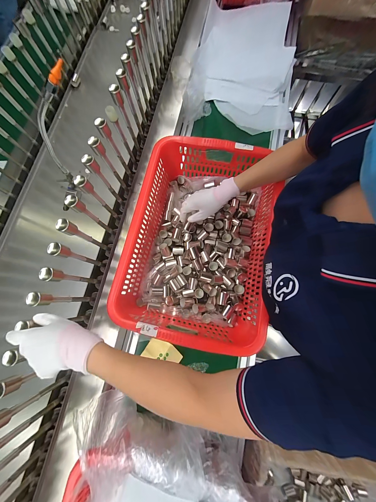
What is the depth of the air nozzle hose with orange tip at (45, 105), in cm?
46.1
